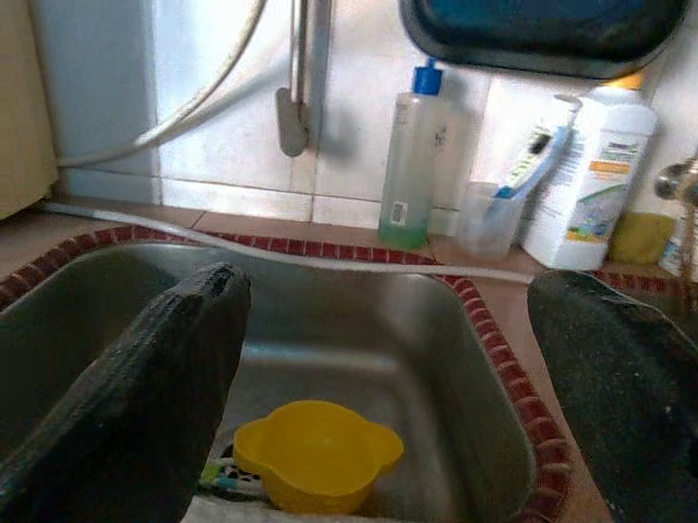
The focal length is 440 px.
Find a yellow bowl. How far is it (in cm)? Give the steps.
Position in the image: (319, 458)
Edges: (271, 414), (366, 495)
Size in the image = sqrt((366 - 271)^2 + (495 - 414)^2) = 125 px
True size ≈ 10.8 cm
Distance = focal length * true size / size in the image = 440 * 10.8 / 125 = 38.0 cm
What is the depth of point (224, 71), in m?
0.456
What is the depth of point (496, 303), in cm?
44.0
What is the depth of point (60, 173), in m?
0.540
